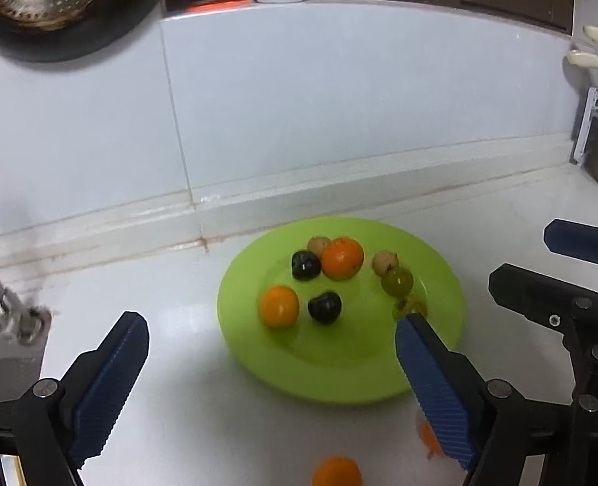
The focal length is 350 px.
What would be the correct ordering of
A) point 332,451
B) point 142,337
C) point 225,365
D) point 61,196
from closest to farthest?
1. point 142,337
2. point 332,451
3. point 225,365
4. point 61,196

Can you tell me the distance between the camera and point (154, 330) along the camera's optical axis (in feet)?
0.97

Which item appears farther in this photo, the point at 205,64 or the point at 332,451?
the point at 205,64

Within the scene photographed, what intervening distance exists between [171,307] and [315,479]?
20.9 cm

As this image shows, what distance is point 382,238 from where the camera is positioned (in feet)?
1.21

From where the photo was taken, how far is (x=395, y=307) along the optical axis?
294 mm

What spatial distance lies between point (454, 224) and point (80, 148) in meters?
0.44

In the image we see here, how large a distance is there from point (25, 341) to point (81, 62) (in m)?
0.29

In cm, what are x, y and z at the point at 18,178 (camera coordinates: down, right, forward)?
(-6.6, -30.1, 28.7)

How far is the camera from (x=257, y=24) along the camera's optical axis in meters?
0.29

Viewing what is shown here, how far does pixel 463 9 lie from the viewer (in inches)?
15.59

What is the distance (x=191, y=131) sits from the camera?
0.33 m

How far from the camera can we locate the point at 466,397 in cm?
7.1

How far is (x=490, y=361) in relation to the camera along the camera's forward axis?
258 mm

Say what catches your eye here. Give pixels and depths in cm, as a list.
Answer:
- lime green plate [333, 377]: 24.9 cm

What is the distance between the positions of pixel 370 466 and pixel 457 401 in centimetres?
17.4

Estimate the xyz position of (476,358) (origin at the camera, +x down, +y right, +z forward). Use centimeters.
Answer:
(9.9, 15.2, 26.3)

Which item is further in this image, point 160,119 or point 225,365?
point 160,119
